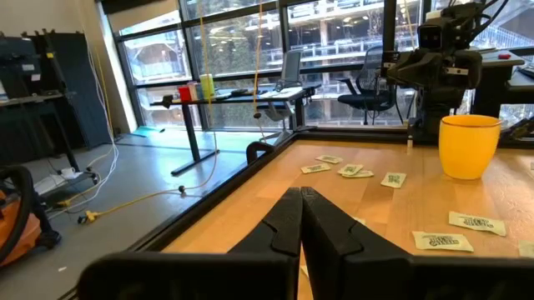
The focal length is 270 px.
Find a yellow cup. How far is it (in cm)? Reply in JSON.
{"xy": [470, 146], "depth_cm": 45.7}
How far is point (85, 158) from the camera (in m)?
3.712
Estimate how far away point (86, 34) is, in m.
3.961
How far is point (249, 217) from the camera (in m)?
0.454
